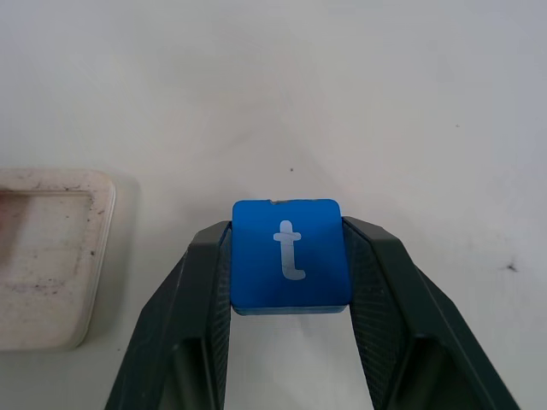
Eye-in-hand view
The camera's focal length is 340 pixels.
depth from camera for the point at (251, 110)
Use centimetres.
14.3 centimetres

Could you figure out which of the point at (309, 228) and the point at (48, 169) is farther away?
The point at (48, 169)

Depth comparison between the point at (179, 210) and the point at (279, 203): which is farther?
The point at (179, 210)

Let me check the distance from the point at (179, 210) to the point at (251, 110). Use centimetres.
5.2 centimetres

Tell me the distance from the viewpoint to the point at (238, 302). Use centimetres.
8.6 centimetres

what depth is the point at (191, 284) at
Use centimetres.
6.6 centimetres

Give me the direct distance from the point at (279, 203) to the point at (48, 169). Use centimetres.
8.9 centimetres

